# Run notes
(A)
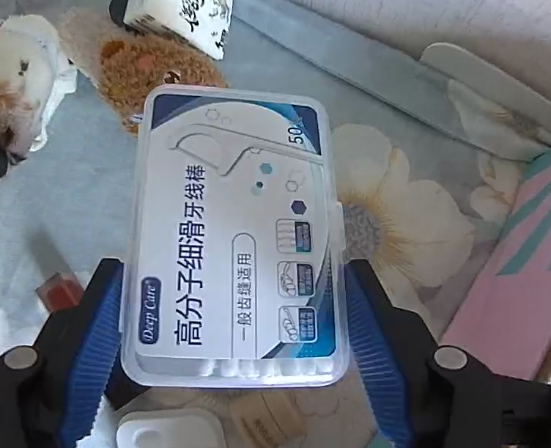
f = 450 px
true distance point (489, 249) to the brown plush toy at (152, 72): 0.199 m
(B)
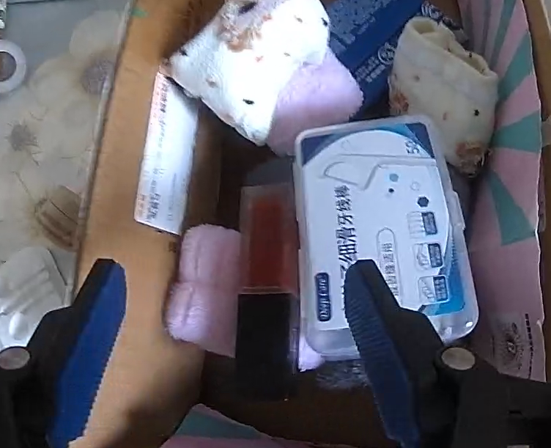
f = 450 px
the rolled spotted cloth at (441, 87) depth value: 0.174 m
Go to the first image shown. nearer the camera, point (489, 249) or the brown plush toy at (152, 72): the brown plush toy at (152, 72)
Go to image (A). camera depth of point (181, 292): 0.117 m
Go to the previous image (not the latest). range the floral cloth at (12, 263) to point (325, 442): 0.202 m
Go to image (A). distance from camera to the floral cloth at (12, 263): 0.232 m
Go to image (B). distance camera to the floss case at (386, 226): 0.141 m
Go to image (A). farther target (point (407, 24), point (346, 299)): point (407, 24)
